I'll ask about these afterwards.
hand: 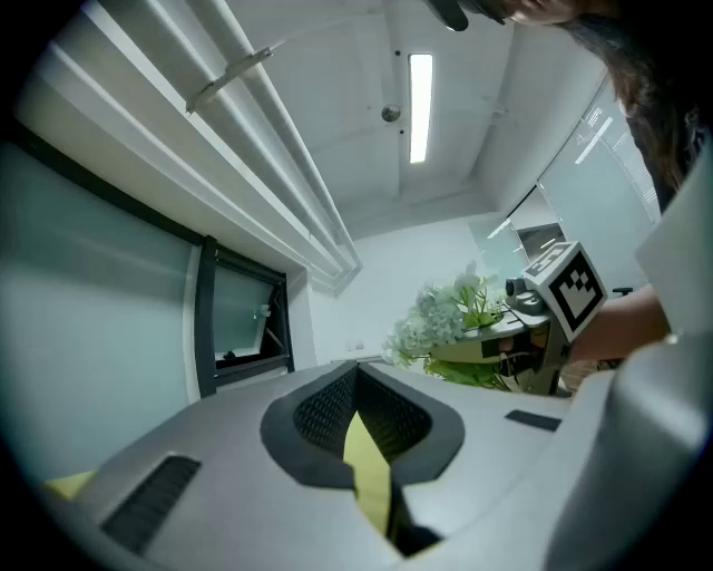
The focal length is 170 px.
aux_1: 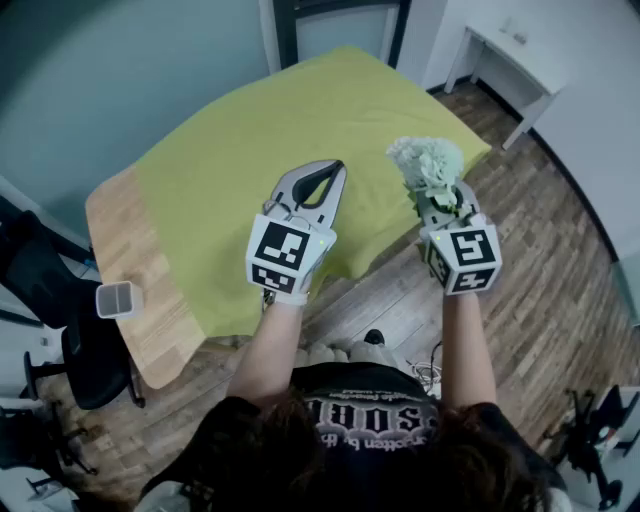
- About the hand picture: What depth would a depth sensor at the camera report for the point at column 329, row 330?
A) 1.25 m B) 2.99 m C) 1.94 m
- C) 1.94 m
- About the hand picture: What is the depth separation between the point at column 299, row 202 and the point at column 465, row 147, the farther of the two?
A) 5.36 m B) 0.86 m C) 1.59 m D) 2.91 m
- B) 0.86 m
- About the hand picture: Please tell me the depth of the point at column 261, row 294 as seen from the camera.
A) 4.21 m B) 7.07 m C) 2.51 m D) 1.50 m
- D) 1.50 m
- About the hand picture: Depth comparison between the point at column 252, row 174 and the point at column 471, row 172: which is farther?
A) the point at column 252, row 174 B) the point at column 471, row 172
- B) the point at column 471, row 172
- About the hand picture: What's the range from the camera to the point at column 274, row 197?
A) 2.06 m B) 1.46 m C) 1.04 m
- C) 1.04 m
